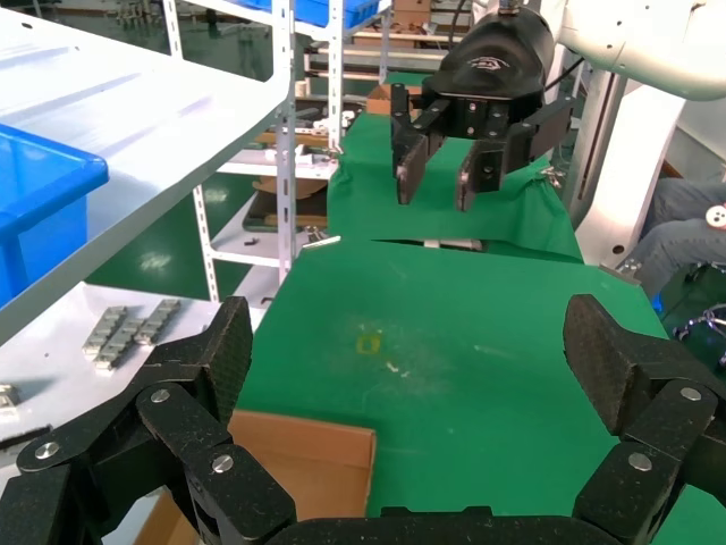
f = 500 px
the spot at pixel (x=286, y=463) z-depth: 0.53 m
less depth (the spot at pixel (x=619, y=117) vs the spot at pixel (x=643, y=228)): the spot at pixel (x=619, y=117)
the spot at pixel (x=644, y=187) depth: 1.81 m
depth of the spot at pixel (x=307, y=296): 0.79 m
